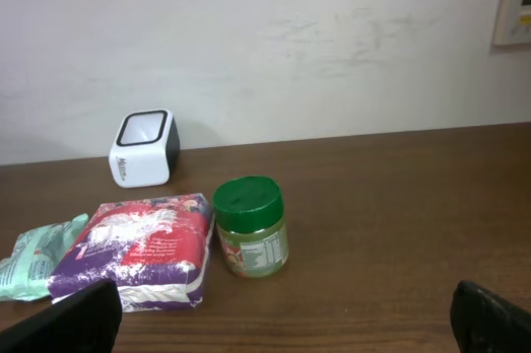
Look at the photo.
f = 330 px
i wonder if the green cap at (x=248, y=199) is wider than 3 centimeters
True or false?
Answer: true
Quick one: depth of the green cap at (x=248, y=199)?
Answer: 307 millimeters
